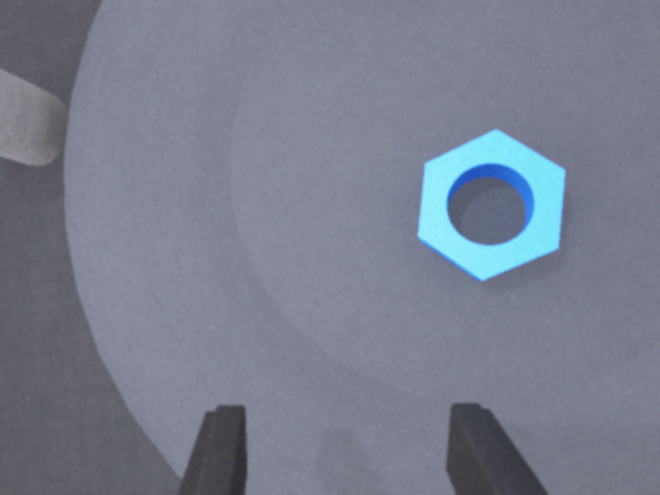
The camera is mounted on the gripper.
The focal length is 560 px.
Operator: At what distance from the camera does the spot at pixel (69, 164) appear? Roughly is fine. Say it as you would aloud.
Robot: one hundred seventy-two millimetres
Operator: Where along the depth axis is the plate located at (327, 278), counting from the camera? Roughly is fine. Say it as you would aloud.
Robot: one hundred sixty-three millimetres
Operator: What's the length of the vector from the nut located at (508, 168) to the plate located at (327, 278)? Roughly is fine. Say it as you would aloud.
Robot: fifty-seven millimetres
Operator: At what distance from the camera does the nut located at (508, 168) appear? Roughly is fine. Say it as you would aloud.
Robot: one hundred forty-one millimetres
